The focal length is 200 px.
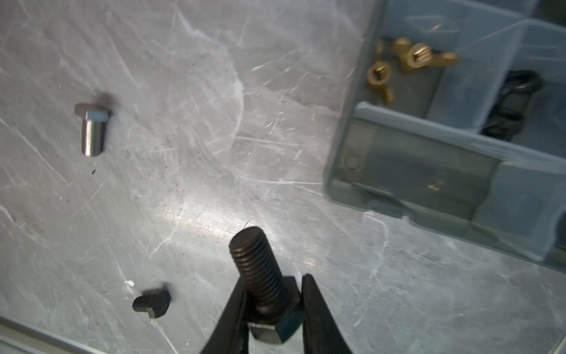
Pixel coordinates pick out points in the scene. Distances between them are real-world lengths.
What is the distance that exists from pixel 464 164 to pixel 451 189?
0.076 feet

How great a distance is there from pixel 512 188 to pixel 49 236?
0.50 m

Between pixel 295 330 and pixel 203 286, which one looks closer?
pixel 295 330

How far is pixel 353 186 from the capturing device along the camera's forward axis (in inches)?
7.52

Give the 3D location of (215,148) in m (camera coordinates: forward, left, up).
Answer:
(0.206, 0.063, 0.023)

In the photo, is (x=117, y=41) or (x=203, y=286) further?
(x=203, y=286)

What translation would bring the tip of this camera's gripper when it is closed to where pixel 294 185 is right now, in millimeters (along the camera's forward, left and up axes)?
(109, -19, 37)

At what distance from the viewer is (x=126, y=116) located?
0.694 ft

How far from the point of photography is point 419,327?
0.707 feet

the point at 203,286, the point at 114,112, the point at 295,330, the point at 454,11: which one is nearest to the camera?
the point at 295,330

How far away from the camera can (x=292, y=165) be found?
200 millimetres

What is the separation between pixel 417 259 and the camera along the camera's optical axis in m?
0.20

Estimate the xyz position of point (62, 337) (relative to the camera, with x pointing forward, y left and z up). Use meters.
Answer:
(0.286, 0.309, -0.224)

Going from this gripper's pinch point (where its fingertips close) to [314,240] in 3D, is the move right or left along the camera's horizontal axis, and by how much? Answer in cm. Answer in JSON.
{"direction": "right", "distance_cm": 4.1}

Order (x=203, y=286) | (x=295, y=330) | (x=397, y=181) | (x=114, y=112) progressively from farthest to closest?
(x=203, y=286), (x=114, y=112), (x=397, y=181), (x=295, y=330)

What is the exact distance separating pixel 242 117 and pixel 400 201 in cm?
17.2

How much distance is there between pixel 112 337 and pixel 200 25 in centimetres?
38.6

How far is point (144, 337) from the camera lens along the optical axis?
0.872 ft

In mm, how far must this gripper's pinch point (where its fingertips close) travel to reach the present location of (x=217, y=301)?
189

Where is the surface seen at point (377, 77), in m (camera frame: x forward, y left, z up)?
(0.169, -0.086, 0.075)

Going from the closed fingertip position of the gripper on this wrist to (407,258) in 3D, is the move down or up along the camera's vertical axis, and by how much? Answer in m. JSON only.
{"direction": "down", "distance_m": 0.033}

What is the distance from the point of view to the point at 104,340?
0.907 ft

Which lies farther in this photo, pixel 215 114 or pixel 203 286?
pixel 203 286

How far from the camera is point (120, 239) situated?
0.24m

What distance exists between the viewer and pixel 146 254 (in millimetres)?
241

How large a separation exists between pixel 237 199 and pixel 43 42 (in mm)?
255

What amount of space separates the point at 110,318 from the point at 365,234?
0.34 m
